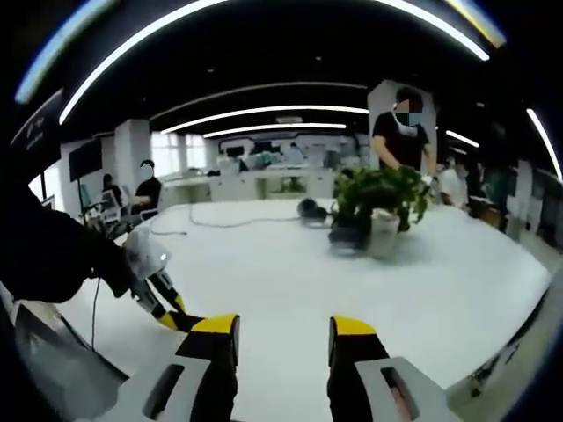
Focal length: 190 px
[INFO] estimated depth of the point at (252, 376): 20.9 cm
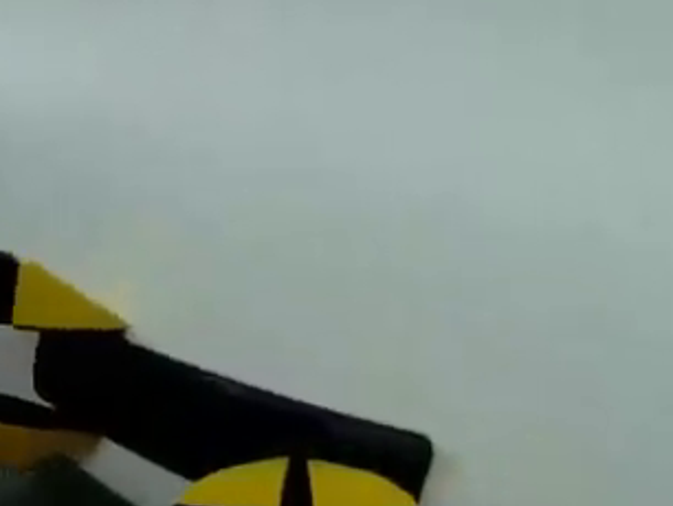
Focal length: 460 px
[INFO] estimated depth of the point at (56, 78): 20.0 cm
